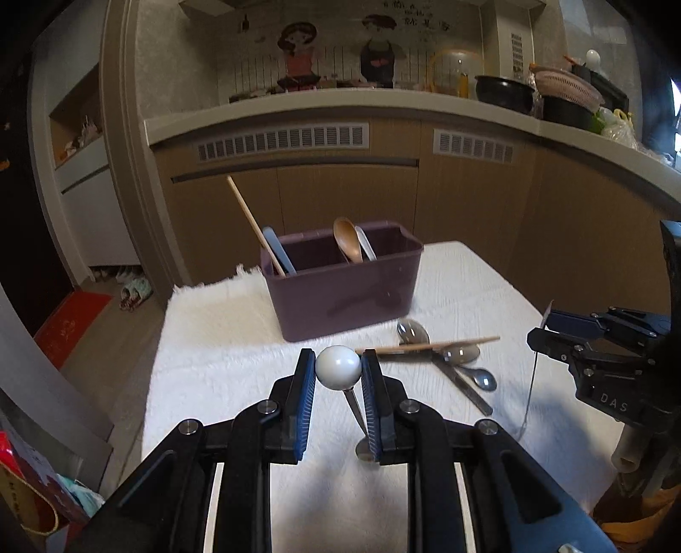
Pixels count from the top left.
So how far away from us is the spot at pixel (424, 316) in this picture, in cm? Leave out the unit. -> 36.1
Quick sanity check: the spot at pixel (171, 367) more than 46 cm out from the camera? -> nope
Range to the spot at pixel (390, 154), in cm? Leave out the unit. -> 70.4
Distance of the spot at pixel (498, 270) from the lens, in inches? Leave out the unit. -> 35.5
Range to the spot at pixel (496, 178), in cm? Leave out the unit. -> 69.0
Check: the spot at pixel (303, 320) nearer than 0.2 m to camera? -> nope
